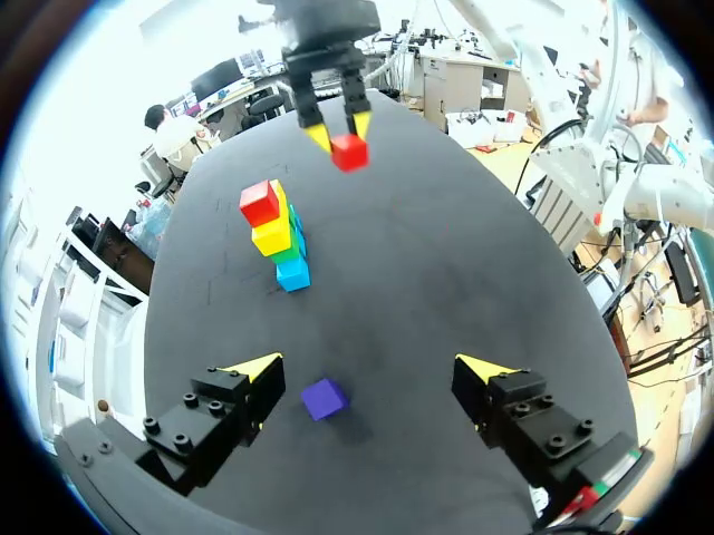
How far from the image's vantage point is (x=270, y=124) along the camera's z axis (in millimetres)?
592

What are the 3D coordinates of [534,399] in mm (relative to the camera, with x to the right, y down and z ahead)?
(62, 47, 61)

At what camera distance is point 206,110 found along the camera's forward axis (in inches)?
57.39

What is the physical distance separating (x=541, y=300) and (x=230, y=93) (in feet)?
8.967

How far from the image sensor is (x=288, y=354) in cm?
23.3

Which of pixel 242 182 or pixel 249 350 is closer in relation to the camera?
pixel 249 350

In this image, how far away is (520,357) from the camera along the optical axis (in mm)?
198

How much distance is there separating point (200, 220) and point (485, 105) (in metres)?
2.418

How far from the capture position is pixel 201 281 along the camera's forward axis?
303 mm

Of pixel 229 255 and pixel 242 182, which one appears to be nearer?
pixel 229 255

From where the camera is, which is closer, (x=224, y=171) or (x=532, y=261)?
(x=532, y=261)

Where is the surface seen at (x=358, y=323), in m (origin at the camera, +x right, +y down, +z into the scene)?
(-0.009, 0.053, 0.243)

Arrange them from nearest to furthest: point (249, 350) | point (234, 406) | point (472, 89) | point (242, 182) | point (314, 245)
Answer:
point (234, 406)
point (249, 350)
point (314, 245)
point (242, 182)
point (472, 89)

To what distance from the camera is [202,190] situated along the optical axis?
454mm

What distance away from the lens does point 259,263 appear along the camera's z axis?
11.94 inches

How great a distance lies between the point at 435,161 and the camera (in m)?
0.373

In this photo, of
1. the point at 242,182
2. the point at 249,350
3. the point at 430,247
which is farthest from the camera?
the point at 242,182

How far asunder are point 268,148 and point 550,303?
0.643 meters

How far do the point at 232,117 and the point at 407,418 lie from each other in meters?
2.904

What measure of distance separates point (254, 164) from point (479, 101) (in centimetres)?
211.4

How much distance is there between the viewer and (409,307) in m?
0.246

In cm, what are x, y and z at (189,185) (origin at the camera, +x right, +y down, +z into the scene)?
(-50.9, -24.9, 49.2)

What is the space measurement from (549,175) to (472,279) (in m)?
0.460
